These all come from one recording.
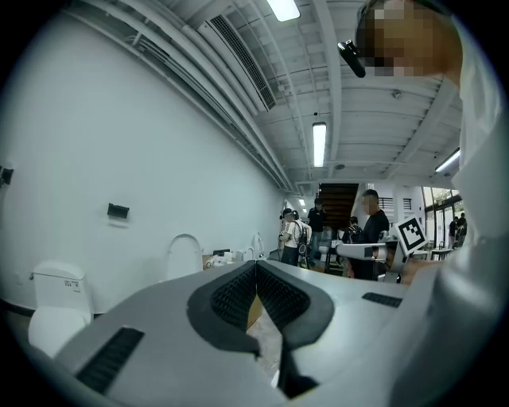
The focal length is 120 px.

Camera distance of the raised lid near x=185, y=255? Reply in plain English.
It's about 0.97 m away.

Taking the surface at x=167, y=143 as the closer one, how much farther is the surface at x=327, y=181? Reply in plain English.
2.04 m.

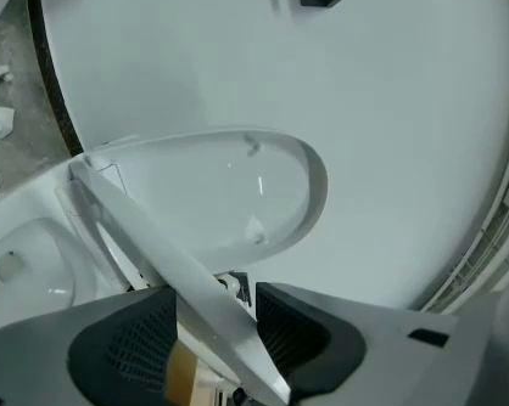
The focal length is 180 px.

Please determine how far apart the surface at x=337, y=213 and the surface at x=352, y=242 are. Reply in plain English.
My estimate is 0.25 m.

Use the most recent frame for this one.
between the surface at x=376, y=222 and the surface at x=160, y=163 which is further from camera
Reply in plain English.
Farther: the surface at x=376, y=222

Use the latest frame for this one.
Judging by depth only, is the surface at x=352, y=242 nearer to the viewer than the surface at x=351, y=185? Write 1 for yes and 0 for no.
0

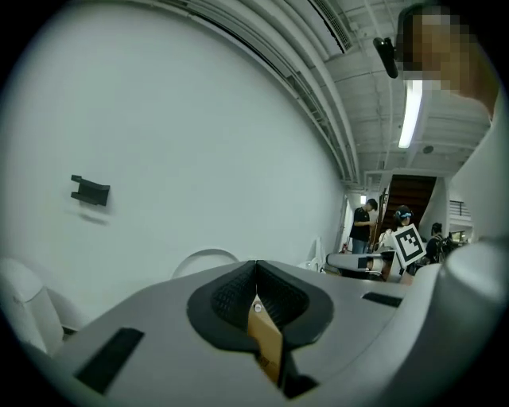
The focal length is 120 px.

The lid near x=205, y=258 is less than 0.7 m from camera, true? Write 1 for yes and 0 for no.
1

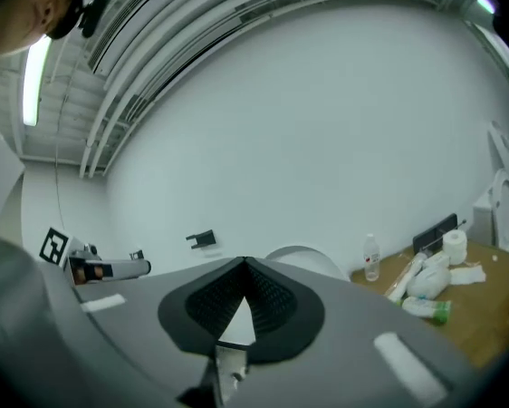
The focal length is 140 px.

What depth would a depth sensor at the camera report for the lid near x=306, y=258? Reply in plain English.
That's 0.45 m.

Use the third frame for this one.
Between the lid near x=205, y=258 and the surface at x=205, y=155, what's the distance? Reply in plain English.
Around 0.53 m, point to point.

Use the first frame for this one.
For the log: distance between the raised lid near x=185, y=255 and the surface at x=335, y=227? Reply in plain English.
~4.56 m

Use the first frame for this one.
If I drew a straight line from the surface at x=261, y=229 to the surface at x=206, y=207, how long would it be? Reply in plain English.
~1.74 m

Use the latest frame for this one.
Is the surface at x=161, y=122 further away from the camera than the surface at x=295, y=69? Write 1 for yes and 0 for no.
1

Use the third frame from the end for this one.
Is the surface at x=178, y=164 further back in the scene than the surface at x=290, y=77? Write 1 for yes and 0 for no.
0

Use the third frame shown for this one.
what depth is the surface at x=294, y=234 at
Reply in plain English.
Looks like 1.30 m.

